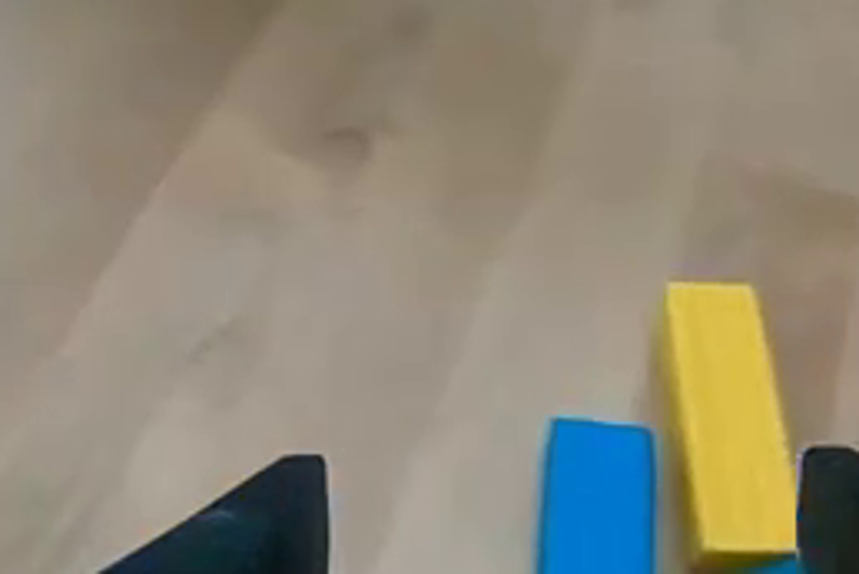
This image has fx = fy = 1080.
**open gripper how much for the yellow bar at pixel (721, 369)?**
About 2.6 cm across.

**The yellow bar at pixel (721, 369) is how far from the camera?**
Estimated at 26.0 cm.

